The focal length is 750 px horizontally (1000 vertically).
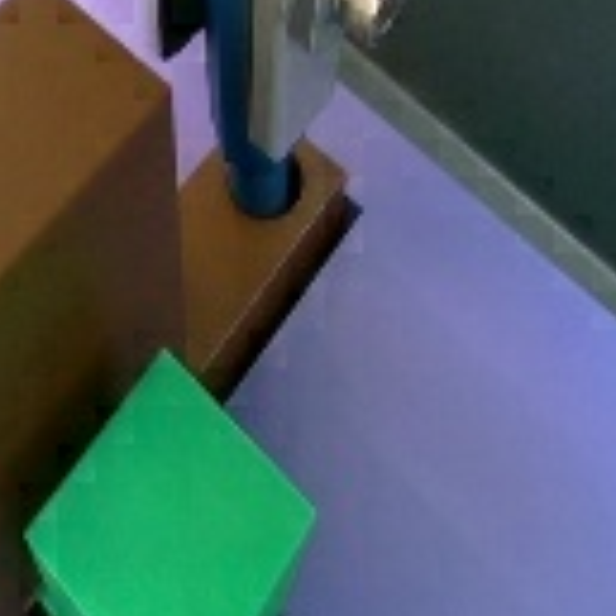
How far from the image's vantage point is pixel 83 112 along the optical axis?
91 mm

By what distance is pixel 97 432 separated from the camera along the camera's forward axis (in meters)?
0.120

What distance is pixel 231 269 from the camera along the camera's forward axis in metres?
0.172

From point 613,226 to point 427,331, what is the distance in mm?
110

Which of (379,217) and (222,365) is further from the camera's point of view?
(379,217)

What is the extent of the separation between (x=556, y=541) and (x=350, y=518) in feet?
0.146

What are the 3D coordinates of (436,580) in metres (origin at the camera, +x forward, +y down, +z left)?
(0.166, 0.042, -0.026)

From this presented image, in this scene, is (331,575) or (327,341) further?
(327,341)

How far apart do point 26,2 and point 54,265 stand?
3.2 centimetres

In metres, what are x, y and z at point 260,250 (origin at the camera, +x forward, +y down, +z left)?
(0.175, -0.010, 0.011)

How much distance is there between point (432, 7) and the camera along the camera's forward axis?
10.66 inches

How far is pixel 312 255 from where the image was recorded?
0.190 meters

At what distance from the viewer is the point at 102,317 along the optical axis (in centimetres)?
10.4

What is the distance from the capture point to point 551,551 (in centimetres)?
17.3

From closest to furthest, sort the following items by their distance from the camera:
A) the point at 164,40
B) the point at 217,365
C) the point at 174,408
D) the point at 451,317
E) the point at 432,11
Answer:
the point at 174,408
the point at 164,40
the point at 217,365
the point at 451,317
the point at 432,11

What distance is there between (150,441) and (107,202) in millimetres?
31

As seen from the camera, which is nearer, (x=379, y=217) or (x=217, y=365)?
(x=217, y=365)

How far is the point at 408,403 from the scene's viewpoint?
181mm

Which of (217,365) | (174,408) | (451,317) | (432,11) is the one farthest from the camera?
(432,11)

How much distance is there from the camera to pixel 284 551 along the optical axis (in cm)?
10.7

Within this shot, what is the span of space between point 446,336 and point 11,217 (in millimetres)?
127

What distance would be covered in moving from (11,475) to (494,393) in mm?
118

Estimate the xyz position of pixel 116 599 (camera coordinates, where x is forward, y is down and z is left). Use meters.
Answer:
(0.101, 0.030, 0.026)
